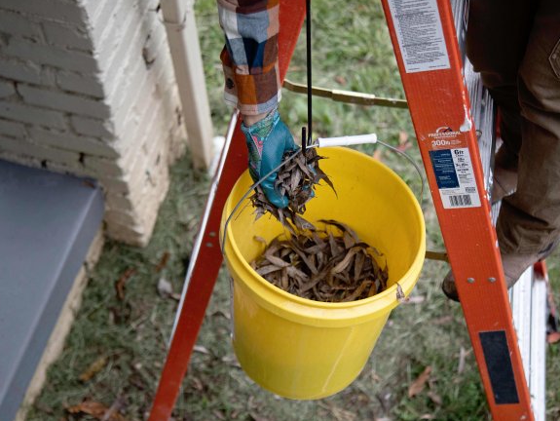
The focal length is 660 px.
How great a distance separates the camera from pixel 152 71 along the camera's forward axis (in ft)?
7.73

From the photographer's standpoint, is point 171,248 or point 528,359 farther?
point 171,248

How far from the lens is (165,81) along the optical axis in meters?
2.50

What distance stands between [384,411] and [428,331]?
364 millimetres

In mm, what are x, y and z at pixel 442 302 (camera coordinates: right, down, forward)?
(639, 361, 2594)

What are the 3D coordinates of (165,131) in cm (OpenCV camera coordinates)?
(-46, -32, 265)

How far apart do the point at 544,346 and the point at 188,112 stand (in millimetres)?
1573

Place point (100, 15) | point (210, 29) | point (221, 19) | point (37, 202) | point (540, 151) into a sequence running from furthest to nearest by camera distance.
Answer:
point (210, 29) → point (37, 202) → point (100, 15) → point (540, 151) → point (221, 19)

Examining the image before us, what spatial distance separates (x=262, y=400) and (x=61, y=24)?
4.64ft

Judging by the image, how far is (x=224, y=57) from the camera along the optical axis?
4.20 ft

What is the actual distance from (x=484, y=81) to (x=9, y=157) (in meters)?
1.63

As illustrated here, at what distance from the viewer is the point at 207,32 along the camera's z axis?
3335mm

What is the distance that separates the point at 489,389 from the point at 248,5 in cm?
113

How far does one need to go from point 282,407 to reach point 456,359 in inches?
26.4

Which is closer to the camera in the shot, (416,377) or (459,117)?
(459,117)

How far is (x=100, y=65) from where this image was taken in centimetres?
194

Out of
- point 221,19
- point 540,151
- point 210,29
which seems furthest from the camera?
point 210,29

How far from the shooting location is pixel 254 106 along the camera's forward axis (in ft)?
4.25

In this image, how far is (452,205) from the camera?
1.33 m

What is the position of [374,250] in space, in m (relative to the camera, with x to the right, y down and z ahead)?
(0.26, 0.11, 1.79)

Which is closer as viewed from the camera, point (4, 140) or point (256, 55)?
point (256, 55)

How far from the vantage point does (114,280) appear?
2596mm

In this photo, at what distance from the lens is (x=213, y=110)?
310 centimetres
